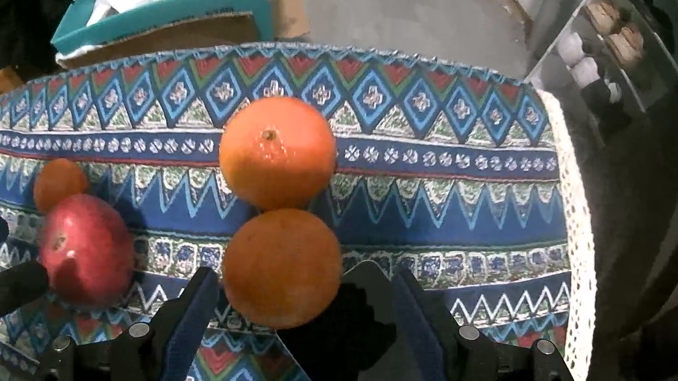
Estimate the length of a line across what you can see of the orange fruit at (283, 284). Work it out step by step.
Actual size ~ 5.8 cm
Edge pixels: (274, 210), (289, 327)
Apparent size = sqrt((289 - 274)**2 + (327 - 210)**2) = 118 px
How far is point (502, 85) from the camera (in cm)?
19.4
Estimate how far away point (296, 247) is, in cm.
12.9
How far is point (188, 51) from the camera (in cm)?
20.4
